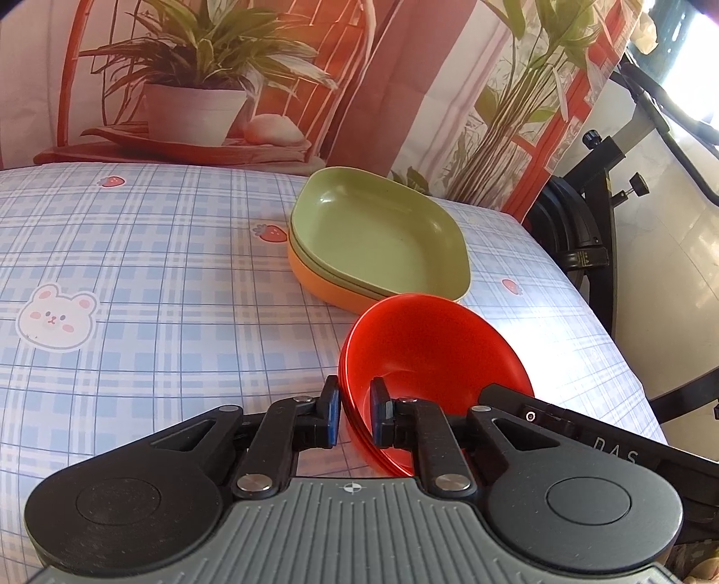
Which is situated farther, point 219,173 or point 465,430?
point 219,173

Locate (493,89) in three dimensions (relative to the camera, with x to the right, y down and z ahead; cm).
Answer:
(24.1, -36.5, 45.2)

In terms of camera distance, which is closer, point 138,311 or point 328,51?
point 138,311

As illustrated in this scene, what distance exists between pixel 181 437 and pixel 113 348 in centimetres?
13.6

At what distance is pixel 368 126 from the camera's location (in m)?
0.477

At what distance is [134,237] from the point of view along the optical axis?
0.746 feet

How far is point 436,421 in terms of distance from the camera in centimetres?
8.8

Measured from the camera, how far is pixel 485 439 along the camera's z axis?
0.076 metres

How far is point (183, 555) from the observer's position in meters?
0.036

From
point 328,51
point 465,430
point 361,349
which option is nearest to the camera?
point 465,430

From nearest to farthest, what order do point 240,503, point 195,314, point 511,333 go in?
point 240,503
point 195,314
point 511,333

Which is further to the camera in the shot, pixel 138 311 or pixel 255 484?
pixel 138 311

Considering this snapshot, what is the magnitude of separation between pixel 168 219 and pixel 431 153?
45.5 centimetres

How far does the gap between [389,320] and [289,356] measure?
2.74 inches

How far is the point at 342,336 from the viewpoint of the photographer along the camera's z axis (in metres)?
0.238

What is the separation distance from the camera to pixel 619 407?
29.8 centimetres

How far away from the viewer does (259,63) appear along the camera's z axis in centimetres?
34.1

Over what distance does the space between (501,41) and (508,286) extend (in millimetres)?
404

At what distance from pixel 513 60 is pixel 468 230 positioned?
0.332m

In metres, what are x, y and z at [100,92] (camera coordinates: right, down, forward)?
(-0.328, -0.274, 0.278)

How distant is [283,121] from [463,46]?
0.300 metres

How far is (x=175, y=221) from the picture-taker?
256mm

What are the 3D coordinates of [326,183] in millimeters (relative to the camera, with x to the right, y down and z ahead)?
(-23, -106, 286)
